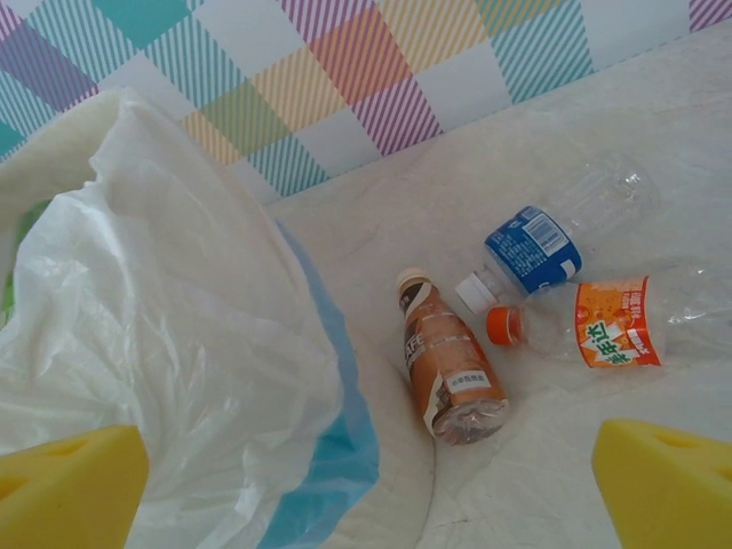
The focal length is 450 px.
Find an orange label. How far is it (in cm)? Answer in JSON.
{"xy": [611, 323], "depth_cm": 27.8}
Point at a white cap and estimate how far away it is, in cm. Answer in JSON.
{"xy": [474, 292], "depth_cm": 35.6}
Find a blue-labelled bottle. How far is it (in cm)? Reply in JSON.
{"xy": [540, 248], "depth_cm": 32.9}
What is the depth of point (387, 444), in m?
0.276
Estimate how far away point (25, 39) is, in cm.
51.4
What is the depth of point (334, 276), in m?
0.518
